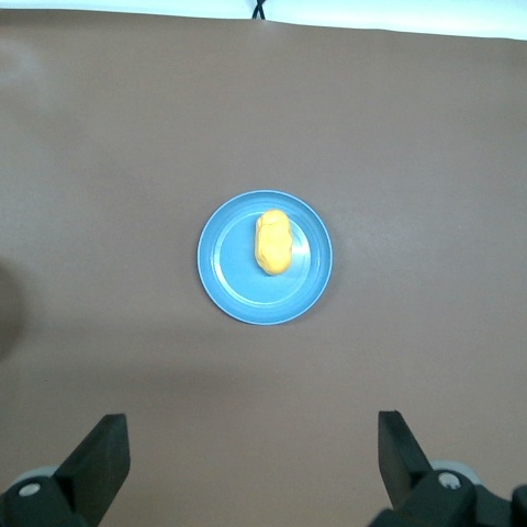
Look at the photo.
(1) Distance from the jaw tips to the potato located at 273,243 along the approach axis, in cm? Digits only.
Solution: 44.8
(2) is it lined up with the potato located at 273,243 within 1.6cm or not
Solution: Nope
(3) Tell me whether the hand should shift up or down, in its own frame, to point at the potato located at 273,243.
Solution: up
